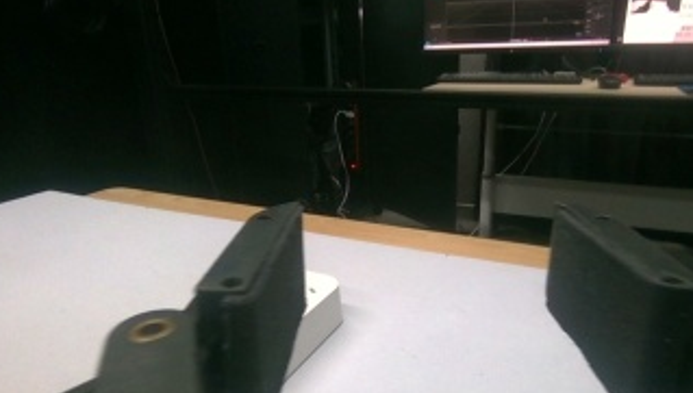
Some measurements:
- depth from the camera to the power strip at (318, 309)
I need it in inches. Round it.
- 13 inches
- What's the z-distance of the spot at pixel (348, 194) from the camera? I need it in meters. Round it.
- 2.27 meters
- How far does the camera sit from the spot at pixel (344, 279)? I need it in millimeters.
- 417 millimeters
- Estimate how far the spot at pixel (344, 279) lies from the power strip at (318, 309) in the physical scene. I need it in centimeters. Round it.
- 10 centimeters
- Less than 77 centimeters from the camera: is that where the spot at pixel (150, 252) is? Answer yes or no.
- Yes
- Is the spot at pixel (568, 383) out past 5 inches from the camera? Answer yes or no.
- Yes
